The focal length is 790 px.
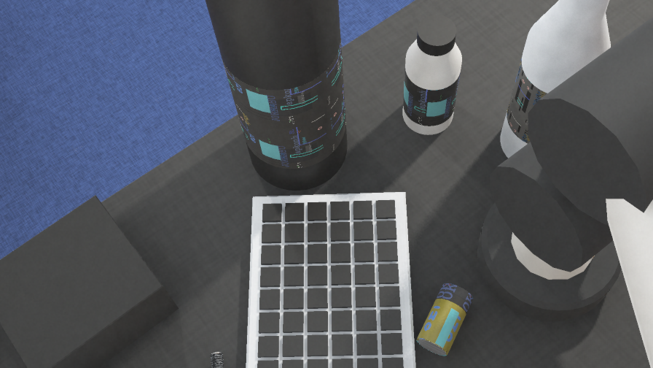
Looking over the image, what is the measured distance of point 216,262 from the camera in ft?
2.162

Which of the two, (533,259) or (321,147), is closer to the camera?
(533,259)

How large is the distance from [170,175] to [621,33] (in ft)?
1.445

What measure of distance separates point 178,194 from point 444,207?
0.758 feet

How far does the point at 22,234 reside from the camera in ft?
4.905

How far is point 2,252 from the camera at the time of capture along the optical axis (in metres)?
1.480

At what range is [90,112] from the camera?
1614 mm

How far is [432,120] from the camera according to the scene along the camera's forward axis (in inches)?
26.90

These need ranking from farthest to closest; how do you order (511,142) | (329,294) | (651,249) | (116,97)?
(116,97)
(511,142)
(329,294)
(651,249)

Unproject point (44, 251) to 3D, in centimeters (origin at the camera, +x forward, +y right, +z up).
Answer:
(61.3, -21.9, -5.3)

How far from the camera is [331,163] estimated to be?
670 mm

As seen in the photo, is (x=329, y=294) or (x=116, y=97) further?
(x=116, y=97)

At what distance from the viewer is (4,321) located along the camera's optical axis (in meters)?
0.588

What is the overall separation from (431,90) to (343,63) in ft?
0.427

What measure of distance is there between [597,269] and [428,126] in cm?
18.8

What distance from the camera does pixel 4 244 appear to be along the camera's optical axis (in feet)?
4.877

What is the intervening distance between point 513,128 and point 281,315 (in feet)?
0.800

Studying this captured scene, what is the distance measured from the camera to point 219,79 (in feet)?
5.362

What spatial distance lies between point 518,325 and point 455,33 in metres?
0.234

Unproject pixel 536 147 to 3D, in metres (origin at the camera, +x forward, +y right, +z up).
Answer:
(0.455, 0.122, 0.021)

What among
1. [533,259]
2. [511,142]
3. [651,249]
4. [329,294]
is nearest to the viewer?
[651,249]

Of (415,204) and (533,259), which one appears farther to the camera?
(415,204)

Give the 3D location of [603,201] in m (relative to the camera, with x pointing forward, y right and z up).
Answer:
(0.428, 0.151, -0.009)
